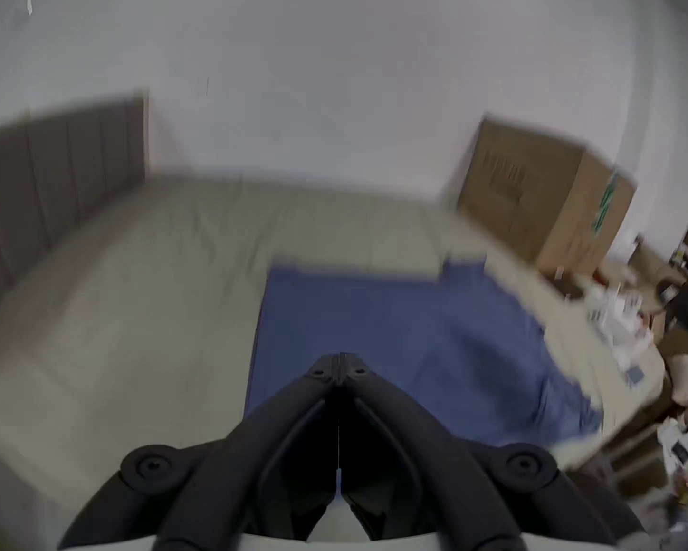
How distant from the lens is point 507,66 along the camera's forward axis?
0.864 metres

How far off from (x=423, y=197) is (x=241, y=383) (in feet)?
3.653

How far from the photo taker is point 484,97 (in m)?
0.966

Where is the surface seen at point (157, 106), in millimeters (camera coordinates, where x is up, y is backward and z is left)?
(679, -791, 778)

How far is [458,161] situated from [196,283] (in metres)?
1.226

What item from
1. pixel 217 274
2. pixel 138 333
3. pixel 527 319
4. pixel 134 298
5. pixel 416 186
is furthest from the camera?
pixel 416 186

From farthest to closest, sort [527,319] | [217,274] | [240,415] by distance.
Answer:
[527,319] → [217,274] → [240,415]

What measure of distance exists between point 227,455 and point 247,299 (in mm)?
433

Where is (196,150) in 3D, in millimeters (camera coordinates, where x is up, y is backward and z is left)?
(516, -950, 629)

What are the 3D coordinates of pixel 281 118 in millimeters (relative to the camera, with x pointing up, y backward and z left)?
(623, -937, 248)

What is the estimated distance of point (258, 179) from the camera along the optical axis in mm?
968

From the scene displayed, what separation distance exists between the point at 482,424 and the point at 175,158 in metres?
1.336

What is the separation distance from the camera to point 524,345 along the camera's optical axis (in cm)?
49.2

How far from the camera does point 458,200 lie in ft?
4.202

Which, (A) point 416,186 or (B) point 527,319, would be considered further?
(A) point 416,186

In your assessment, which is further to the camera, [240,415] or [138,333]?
[138,333]

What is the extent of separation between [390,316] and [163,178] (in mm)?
965

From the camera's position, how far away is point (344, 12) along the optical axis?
27.48 inches

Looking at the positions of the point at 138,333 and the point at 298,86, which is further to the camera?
the point at 298,86

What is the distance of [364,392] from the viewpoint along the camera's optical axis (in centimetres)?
8.4

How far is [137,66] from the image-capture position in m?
0.654

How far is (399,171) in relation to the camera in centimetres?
115.5

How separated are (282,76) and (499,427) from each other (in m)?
1.214
